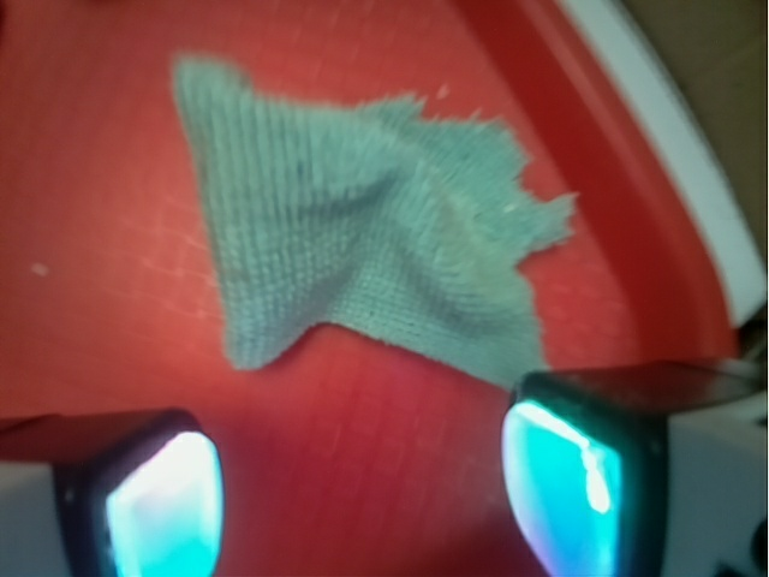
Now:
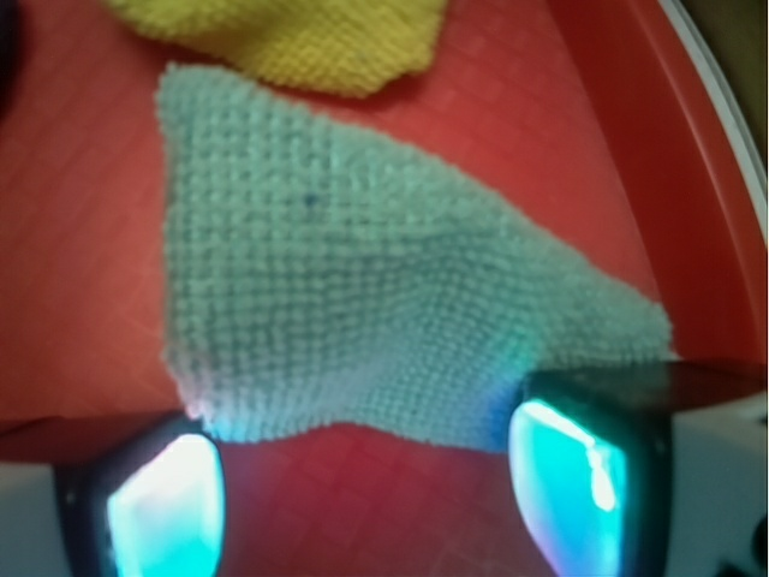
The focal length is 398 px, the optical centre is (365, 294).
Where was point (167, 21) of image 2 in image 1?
out of view
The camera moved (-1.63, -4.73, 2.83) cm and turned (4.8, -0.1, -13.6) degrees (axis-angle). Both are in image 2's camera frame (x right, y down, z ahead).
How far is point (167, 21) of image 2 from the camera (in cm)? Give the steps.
Same point in image 1: out of view, so can't triangulate
Depth by eye ≈ 6.4 cm
